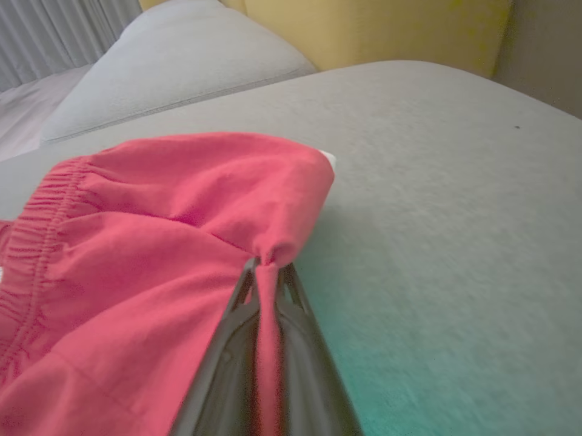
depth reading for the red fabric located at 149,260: 10 cm.
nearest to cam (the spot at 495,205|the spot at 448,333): The spot at 448,333.
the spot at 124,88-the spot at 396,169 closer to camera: The spot at 396,169.
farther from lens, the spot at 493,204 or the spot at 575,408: The spot at 493,204.
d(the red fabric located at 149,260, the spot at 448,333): 13 cm.
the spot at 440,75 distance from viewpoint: 35 cm.
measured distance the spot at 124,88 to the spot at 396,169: 57 cm.
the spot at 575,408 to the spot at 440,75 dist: 34 cm.
